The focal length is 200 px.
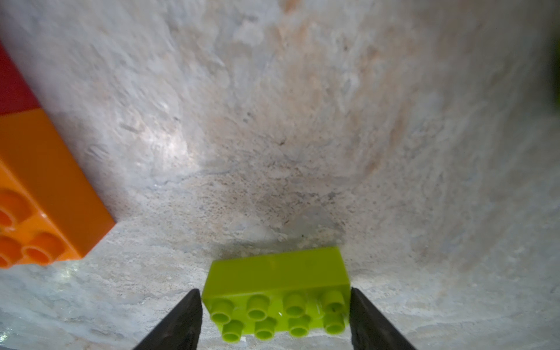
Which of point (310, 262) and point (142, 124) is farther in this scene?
point (310, 262)

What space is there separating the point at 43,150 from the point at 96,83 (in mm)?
29

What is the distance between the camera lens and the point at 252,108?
0.07 meters

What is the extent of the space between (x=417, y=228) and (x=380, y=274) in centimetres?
3.1

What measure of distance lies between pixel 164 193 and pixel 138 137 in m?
0.02

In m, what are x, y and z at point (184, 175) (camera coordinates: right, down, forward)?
(-0.035, -0.003, 0.078)

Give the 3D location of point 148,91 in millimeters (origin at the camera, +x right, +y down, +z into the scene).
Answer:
(-40, -28, 64)

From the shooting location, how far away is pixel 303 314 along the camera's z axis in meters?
0.08

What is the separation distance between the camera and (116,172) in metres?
0.08

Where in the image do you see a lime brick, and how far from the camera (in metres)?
[279,273], 0.088 metres

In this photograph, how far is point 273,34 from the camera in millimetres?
56

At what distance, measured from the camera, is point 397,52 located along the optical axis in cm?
5.8

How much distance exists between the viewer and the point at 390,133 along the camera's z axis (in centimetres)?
6.9

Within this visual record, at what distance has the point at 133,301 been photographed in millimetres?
120

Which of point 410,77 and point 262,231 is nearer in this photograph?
point 410,77

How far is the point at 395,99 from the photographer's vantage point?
64 mm

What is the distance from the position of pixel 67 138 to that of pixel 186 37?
57 mm
